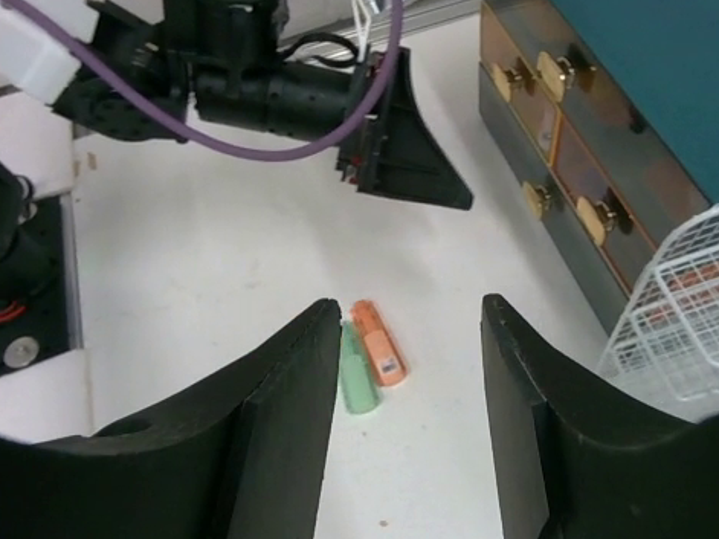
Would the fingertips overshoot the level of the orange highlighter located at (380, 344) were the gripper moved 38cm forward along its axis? yep
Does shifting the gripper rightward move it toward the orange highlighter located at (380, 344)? nope
